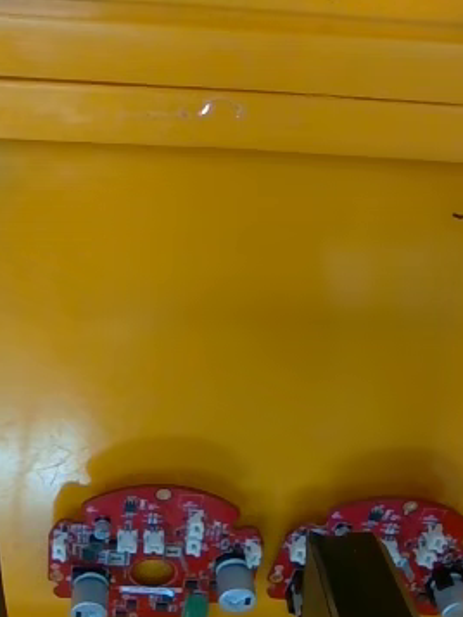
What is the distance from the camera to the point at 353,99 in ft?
0.574

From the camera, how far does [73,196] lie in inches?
9.40

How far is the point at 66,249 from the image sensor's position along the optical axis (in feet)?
0.810

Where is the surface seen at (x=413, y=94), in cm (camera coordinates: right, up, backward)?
(4.7, 5.6, -17.7)

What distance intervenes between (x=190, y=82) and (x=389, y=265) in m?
0.130

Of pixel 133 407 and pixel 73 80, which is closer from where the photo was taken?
pixel 73 80

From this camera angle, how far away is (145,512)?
0.943ft

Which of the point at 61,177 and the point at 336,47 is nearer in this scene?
the point at 336,47

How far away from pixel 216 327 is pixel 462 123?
124 millimetres

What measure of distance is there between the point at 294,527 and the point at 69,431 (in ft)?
0.361

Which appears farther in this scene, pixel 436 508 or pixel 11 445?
pixel 436 508

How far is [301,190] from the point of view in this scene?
0.822 feet

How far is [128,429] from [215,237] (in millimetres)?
90

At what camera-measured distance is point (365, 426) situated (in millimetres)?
299

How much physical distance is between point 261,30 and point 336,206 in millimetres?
99

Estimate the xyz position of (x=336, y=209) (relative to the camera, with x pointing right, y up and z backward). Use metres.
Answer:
(0.039, 0.037, -0.256)

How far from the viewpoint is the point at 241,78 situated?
0.168 metres

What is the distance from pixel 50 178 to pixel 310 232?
0.321 ft

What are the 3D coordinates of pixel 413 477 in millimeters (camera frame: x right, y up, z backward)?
(78, -73, -314)

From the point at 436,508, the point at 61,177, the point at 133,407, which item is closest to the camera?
the point at 61,177

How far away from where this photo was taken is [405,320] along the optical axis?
0.919 feet

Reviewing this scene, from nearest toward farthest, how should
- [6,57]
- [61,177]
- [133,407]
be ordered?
1. [6,57]
2. [61,177]
3. [133,407]

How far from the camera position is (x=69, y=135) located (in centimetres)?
16.8
